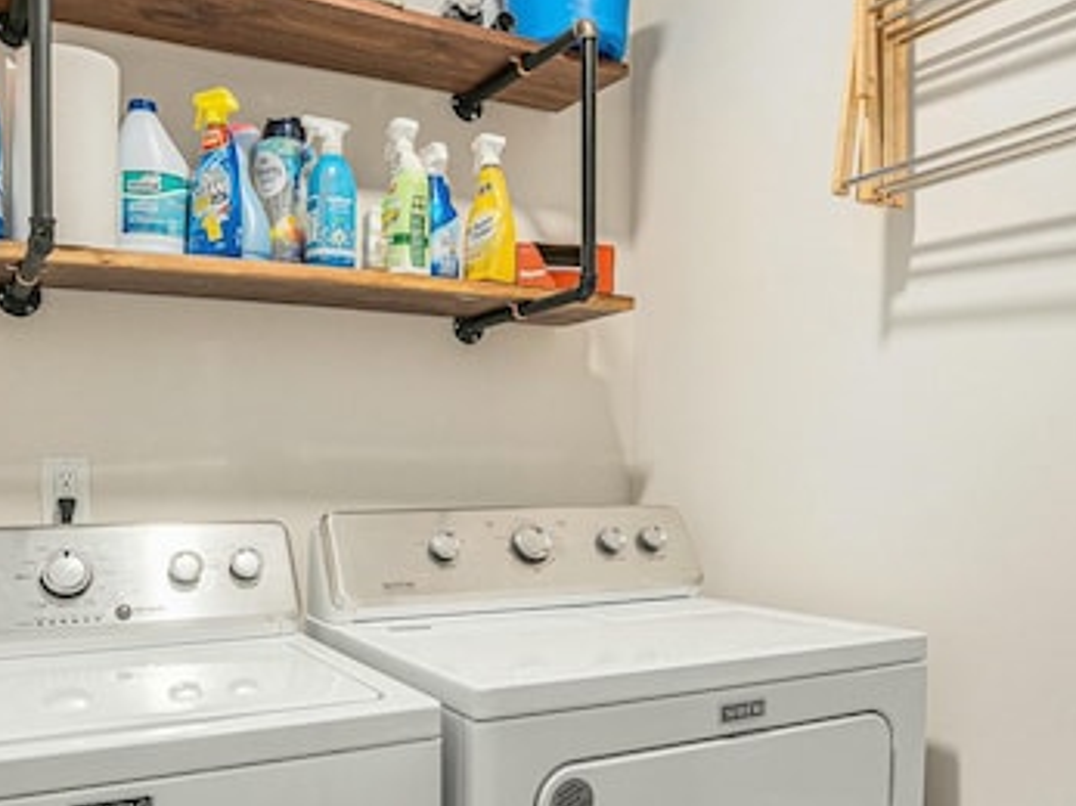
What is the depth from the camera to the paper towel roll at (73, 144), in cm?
148.6
